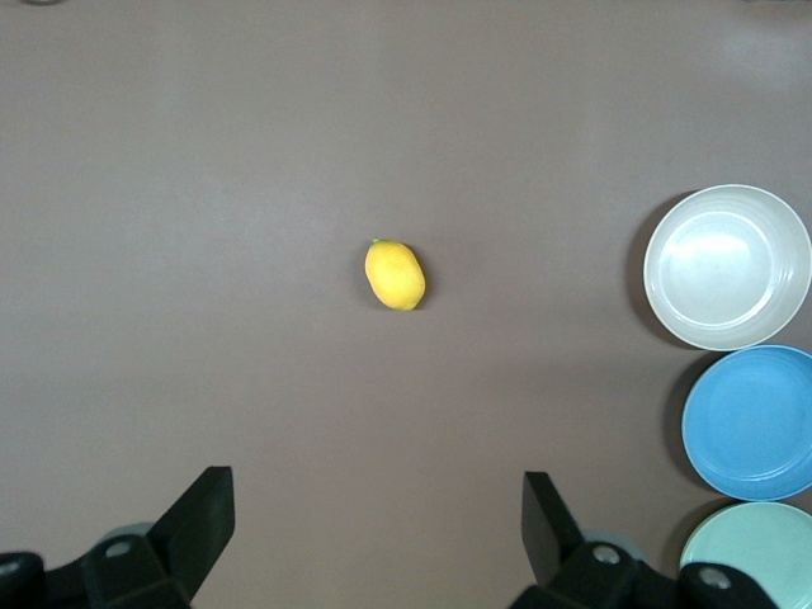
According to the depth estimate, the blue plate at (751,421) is 24 inches from the camera.
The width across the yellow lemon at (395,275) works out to 3 inches.
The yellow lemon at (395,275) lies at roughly 22 inches from the camera.
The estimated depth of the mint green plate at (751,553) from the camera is 25 inches.
